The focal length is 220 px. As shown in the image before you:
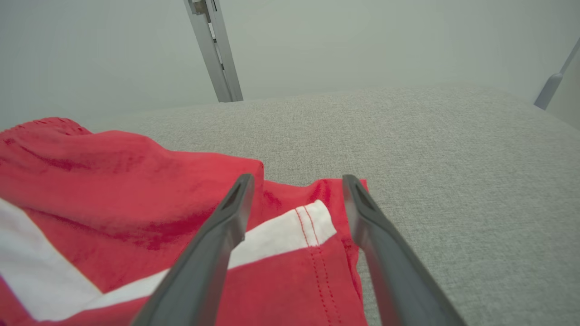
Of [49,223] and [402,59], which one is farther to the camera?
[402,59]

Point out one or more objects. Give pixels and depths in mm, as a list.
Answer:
- grey post (212, 52): 573 mm
- striped hem (313, 218): 124 mm

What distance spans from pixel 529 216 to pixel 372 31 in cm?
53.1

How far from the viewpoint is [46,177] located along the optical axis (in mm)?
154

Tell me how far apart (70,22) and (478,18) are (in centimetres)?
100.0

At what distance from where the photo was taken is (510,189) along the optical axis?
17.0 centimetres

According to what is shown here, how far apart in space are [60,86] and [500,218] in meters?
0.96

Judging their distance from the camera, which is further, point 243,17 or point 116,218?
point 243,17

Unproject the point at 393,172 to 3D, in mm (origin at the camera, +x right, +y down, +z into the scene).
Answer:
(90, 9, 194)

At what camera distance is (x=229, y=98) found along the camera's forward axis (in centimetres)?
65.3

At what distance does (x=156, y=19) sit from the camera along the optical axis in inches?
20.53

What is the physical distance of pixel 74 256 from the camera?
0.14 meters

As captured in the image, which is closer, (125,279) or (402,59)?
(125,279)

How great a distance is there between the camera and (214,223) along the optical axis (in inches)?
3.05

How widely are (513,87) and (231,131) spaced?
32.82 inches

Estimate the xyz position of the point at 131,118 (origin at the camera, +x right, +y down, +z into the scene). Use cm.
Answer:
(-24.8, -6.9, 34.7)

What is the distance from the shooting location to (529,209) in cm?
15.5

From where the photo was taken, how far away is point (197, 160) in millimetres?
165
